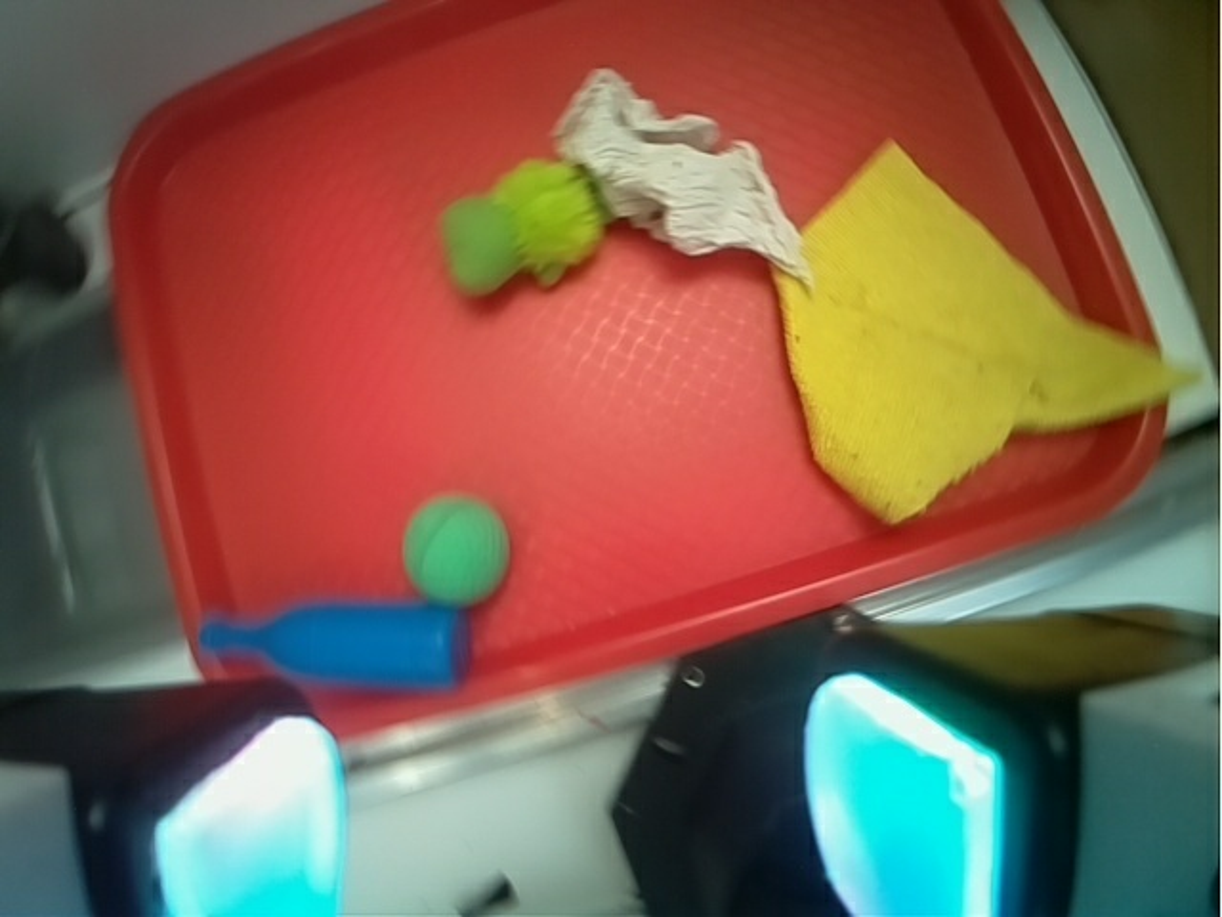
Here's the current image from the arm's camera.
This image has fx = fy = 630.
<question>What's the ball at (455, 543)'s width? Answer in a sentence.</question>
<answer>Width-wise, the ball at (455, 543) comes in at 1.5 inches.</answer>
<question>Roughly how far is the tray at (319, 383) from the ball at (455, 543) in the actual scene? Answer in a sentence.</question>
<answer>As the crow flies, the tray at (319, 383) to the ball at (455, 543) is 4.1 inches.</answer>
<question>Which has the larger distance to the camera, the ball at (455, 543) or the tray? Answer in a sentence.</question>
<answer>Of the two, the ball at (455, 543) and the tray, the farther is the tray.</answer>
